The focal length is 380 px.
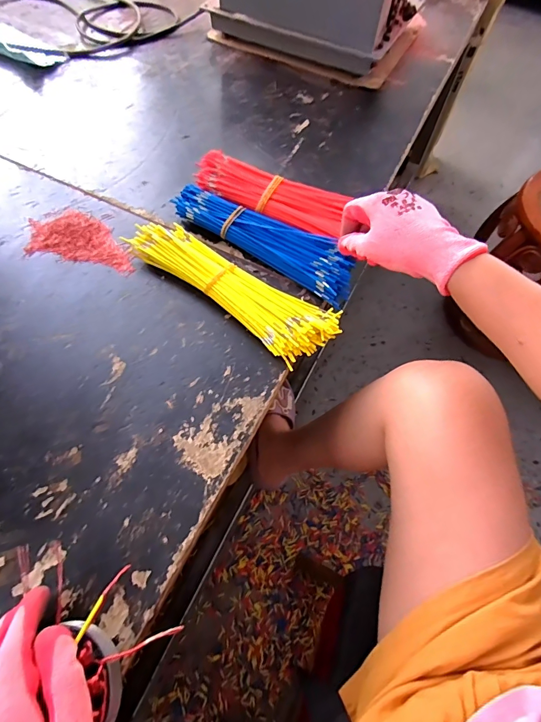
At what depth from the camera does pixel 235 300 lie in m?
0.425

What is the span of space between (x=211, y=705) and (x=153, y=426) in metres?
0.668

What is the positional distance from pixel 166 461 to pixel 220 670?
0.628 meters

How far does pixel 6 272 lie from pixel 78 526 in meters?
0.324

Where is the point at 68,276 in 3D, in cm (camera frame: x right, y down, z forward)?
(-24.4, -10.2, 46.2)

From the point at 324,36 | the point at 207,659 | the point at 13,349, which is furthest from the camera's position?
the point at 207,659

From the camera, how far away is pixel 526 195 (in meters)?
0.827

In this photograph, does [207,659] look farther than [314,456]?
Yes

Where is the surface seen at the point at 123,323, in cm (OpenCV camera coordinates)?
(-16.9, -4.3, 43.8)

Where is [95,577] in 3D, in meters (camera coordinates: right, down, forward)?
(-0.148, 0.183, 0.322)

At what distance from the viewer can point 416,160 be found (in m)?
1.171

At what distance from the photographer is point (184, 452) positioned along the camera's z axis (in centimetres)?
37.1

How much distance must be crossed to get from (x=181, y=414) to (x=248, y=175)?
1.081 feet

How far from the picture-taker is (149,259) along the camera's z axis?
45.7 centimetres

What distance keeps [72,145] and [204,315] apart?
36.5 centimetres

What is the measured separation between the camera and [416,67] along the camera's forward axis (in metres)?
0.695

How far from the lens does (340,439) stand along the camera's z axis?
1.666 ft

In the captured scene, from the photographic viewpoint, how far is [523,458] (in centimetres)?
95.2

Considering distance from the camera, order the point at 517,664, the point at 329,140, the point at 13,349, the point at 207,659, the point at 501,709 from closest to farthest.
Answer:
1. the point at 501,709
2. the point at 517,664
3. the point at 13,349
4. the point at 329,140
5. the point at 207,659

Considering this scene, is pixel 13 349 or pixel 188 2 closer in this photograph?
pixel 13 349

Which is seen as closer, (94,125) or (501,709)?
(501,709)

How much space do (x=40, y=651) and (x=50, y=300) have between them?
346mm

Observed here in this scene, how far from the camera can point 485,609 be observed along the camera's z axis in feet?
1.152
